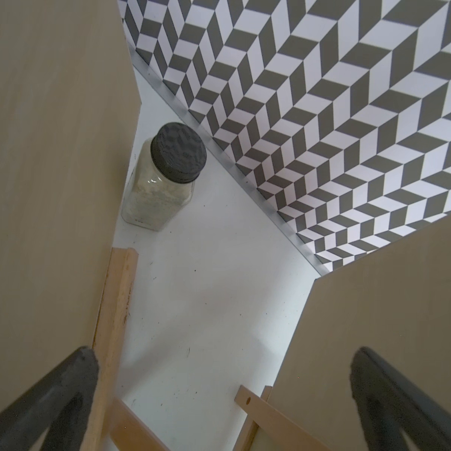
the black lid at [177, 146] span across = 48 millimeters
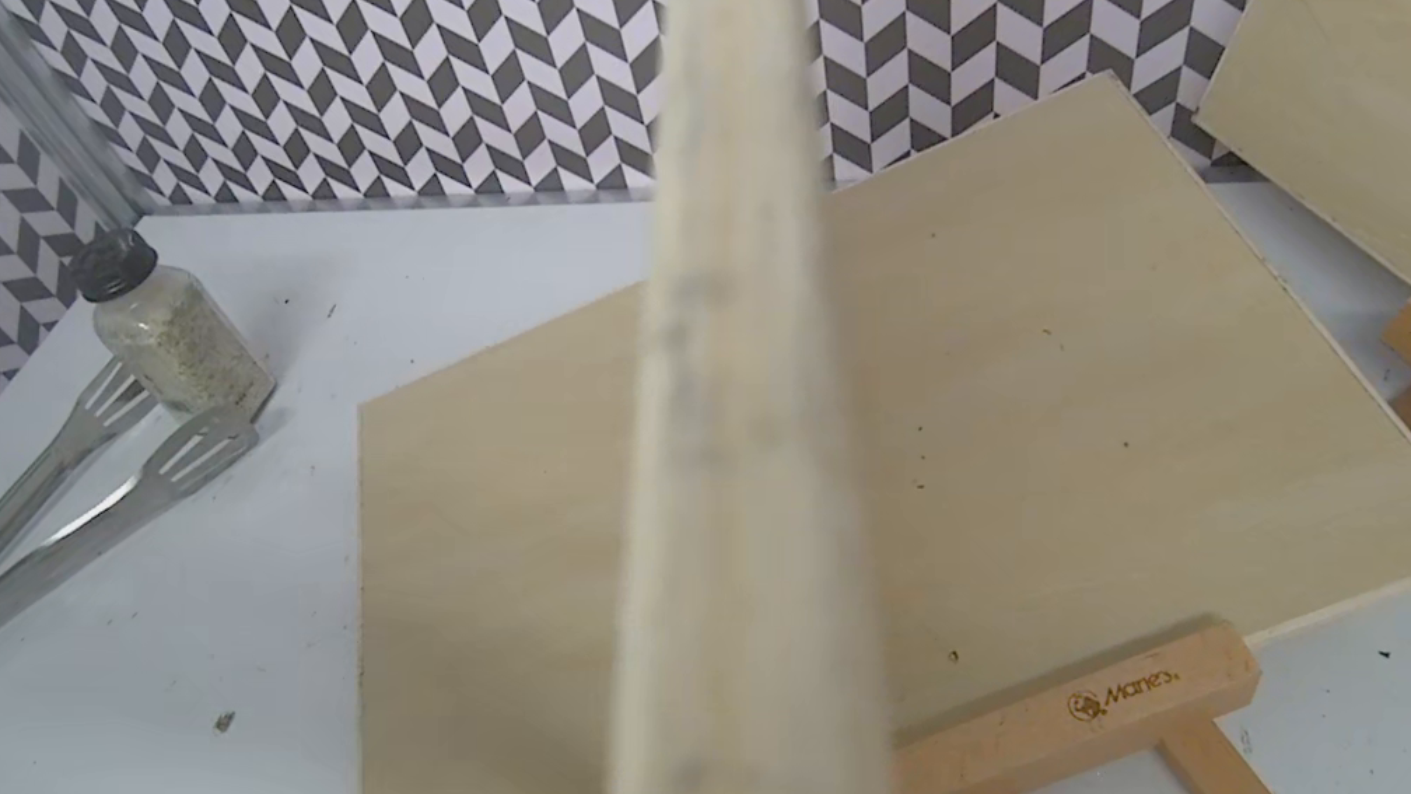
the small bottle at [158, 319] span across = 62 millimeters
